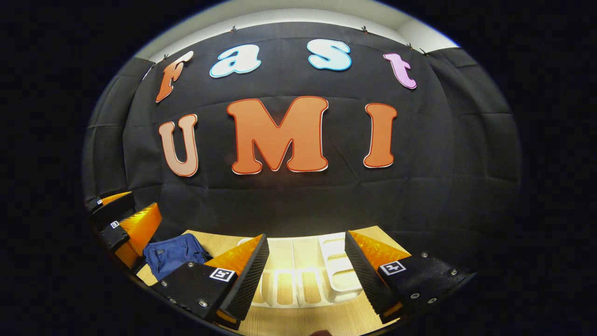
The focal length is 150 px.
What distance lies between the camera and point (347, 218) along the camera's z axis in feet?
2.062

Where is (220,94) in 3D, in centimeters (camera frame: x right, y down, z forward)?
(-30.0, -33.5, 42.9)

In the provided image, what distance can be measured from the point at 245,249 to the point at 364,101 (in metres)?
0.593

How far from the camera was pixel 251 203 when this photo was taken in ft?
1.883

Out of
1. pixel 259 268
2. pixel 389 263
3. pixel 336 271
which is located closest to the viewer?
pixel 389 263

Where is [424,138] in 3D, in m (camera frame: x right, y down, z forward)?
(0.595, -0.186, 0.514)

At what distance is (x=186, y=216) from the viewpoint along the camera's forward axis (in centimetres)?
56.4

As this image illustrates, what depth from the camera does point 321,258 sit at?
0.383m

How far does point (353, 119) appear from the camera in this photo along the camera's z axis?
1.582 ft

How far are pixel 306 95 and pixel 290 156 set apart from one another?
0.824 ft

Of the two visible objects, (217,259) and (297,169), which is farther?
(297,169)

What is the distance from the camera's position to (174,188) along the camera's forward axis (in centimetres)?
52.7

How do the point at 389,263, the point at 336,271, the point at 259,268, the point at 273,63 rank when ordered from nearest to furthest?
the point at 389,263 < the point at 259,268 < the point at 336,271 < the point at 273,63

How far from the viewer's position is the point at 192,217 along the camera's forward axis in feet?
1.860

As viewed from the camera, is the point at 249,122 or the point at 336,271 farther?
the point at 249,122

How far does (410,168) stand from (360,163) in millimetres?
284

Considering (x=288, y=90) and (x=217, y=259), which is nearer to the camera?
(x=217, y=259)

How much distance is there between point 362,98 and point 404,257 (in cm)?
56.9

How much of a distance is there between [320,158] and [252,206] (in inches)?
13.66

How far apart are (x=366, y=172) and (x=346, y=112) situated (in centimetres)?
27.4

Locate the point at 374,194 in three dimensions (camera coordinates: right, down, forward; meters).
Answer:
(0.322, 0.109, 0.587)

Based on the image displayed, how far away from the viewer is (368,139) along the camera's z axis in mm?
508

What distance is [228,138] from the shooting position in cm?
47.9
